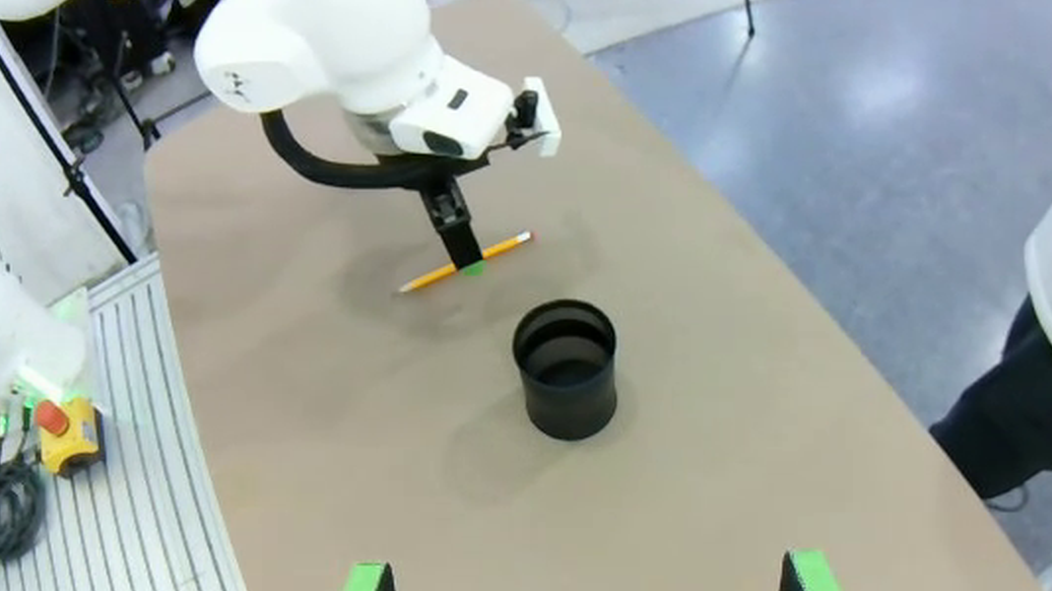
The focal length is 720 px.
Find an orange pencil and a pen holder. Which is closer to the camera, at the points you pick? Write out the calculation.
Orange pencil: pixel (426, 280), depth ~ 71.5 cm
Pen holder: pixel (566, 339), depth ~ 61.1 cm
Comparison: 61.1 < 71.5
Answer: pen holder
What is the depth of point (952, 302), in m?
1.783
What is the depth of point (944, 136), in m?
2.099
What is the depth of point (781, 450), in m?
0.607
